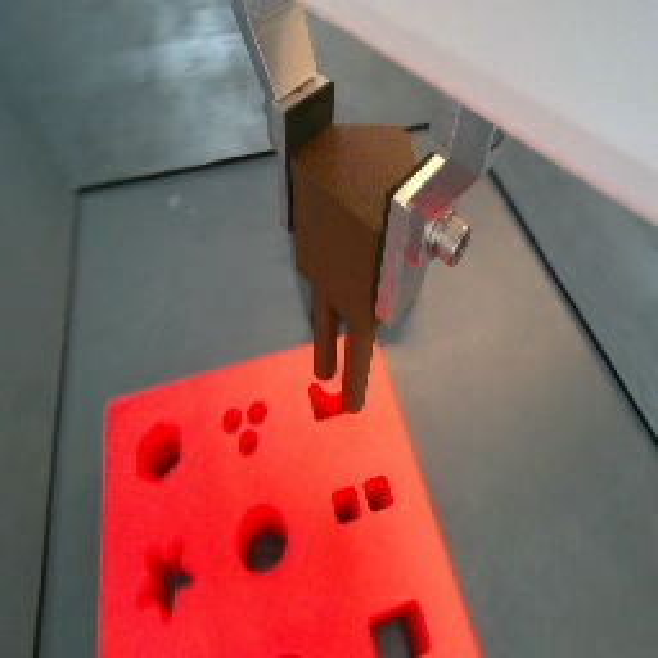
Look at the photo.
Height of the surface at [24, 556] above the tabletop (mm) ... 18
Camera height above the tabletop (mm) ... 341
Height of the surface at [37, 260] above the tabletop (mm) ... 36
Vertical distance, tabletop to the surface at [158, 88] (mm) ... 67
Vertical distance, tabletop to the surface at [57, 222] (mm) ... 22
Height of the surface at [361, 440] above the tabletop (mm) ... 50
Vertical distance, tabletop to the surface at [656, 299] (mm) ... 51
